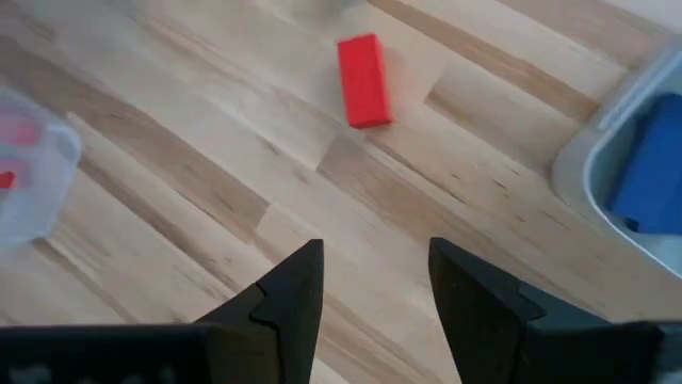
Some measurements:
Question: how far past the red block at pixel (362,81) is the point at (371,357), depth-wise
Answer: 4.2 centimeters

Question: What's the depth of the point at (612,30) in this frame?
Answer: 23.4 centimeters

Question: distance from camera to the point at (212,166)?
Answer: 30.9 centimeters

Question: How far from the point at (612,30) is the point at (14,197)?
Answer: 56.5 centimeters

Question: what is distance of the point at (421,363) to the camera
Answer: 27.6 centimeters

